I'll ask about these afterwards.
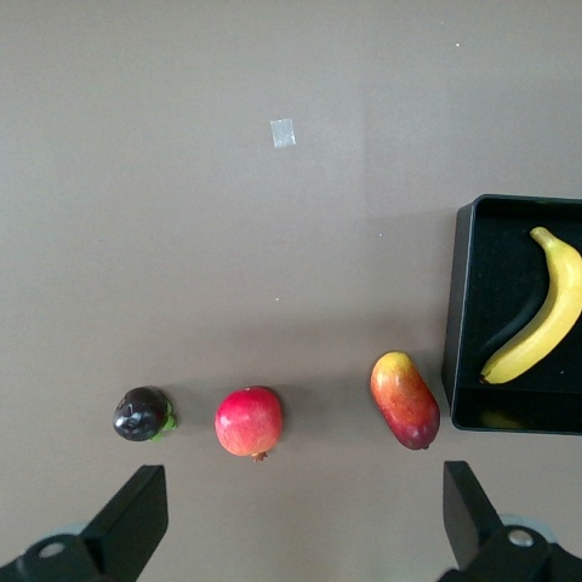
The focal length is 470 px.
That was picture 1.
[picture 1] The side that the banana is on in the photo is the right.
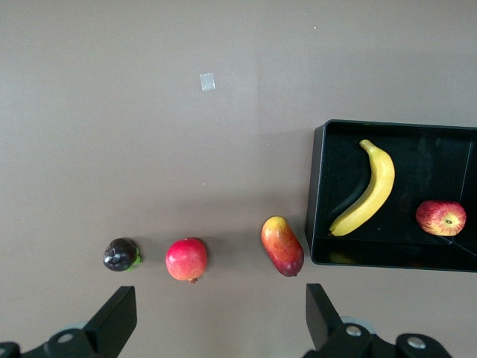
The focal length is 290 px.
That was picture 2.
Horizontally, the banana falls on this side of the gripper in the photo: right
